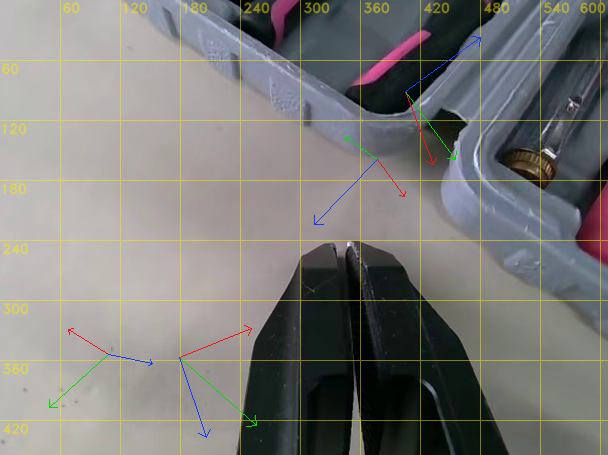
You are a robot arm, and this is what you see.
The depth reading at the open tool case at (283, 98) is 4.2 inches.
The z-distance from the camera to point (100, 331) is 3.9 inches.
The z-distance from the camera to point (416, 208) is 4.4 inches.
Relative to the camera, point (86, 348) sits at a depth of 3.9 inches.
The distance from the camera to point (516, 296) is 4.2 inches.
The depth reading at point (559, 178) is 4.2 inches.
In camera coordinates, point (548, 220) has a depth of 3.5 inches.
